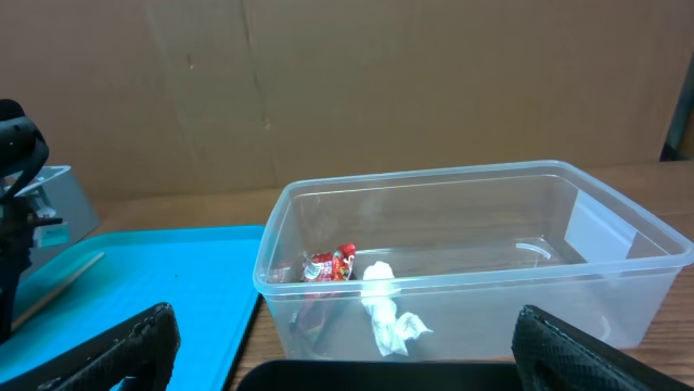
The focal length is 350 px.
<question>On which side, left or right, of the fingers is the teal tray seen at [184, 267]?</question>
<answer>left</answer>
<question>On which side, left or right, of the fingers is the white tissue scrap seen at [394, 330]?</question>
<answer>right</answer>
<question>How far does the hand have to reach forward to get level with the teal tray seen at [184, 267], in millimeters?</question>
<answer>294 mm</answer>
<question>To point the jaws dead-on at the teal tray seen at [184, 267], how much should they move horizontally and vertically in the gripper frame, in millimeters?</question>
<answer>204 mm to the left, 199 mm down</answer>
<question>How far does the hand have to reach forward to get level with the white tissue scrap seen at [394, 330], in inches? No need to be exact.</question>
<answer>5 in</answer>
